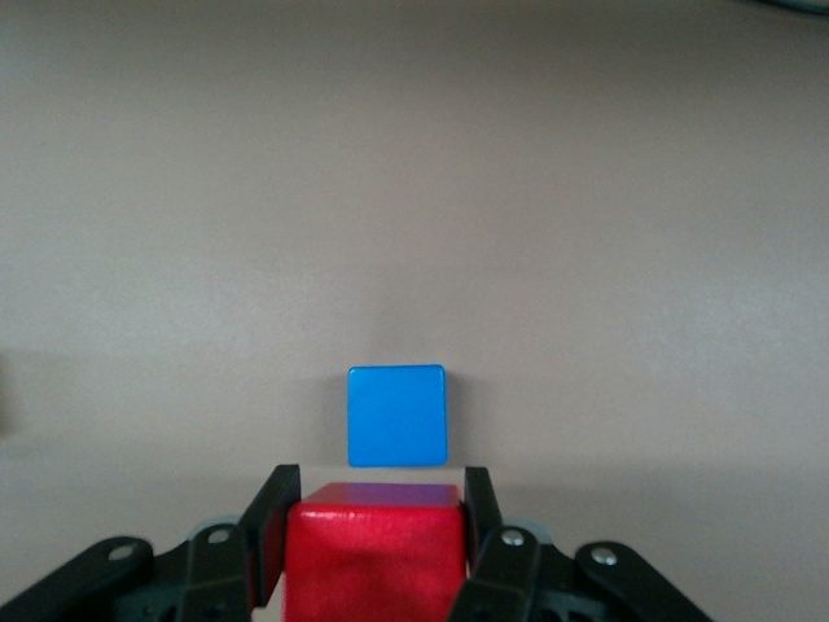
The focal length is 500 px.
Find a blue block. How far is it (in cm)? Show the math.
Pixel: (397, 415)
Edges: (346, 415), (447, 415)
Span in the image = 447 - 346 = 101 px
Real span: about 5.0 cm
Distance from the camera = focal length * real span / span in the image = 500 * 5.0 / 101 = 24.8 cm
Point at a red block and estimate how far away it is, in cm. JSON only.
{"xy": [373, 555], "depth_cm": 13.7}
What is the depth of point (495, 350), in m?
0.302
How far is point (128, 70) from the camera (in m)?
0.337
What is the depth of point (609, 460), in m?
0.290
